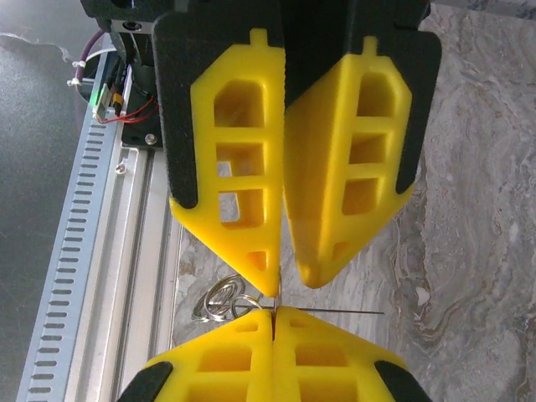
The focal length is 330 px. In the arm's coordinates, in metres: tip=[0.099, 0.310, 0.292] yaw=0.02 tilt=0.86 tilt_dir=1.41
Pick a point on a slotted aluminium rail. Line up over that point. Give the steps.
Slotted aluminium rail: pixel (100, 252)
Going straight down, the gripper lands at: (220, 336)
Gap right in the image: about -0.130 m
Gap up in the image: about 0.087 m
Image right, in the arm's axes = (cos(yaw), sin(yaw)) = (cos(0.02), sin(0.02)) = (1.000, 0.020)
Image up, in the arm's axes = (-sin(yaw), cos(yaw)) = (-0.020, 1.000)
Move = gap right * image right + gap up * image up = -0.130 * (1.000, 0.020) + 0.087 * (-0.020, 1.000) = (-0.132, 0.084) m
Goal = tip + move = (0.099, 0.310) + (-0.132, 0.084) = (-0.033, 0.394) m
Length of the move = sqrt((-0.132)^2 + 0.084^2) = 0.156 m
Lined up before the move (within 0.02 m)? 0.156 >= 0.02, so no
